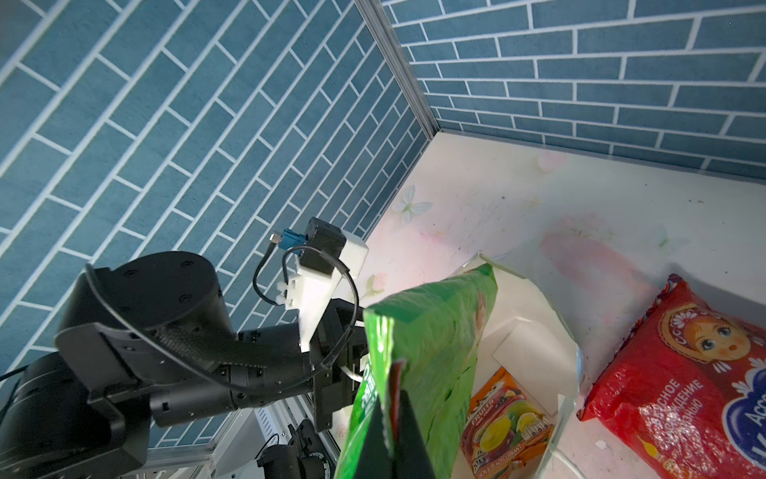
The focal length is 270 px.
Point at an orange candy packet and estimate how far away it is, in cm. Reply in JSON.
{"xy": [506, 418], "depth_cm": 34.8}
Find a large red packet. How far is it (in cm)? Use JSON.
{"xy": [679, 381], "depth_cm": 28.8}
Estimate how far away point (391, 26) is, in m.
0.574
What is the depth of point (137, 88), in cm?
39.1
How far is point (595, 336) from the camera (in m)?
0.399
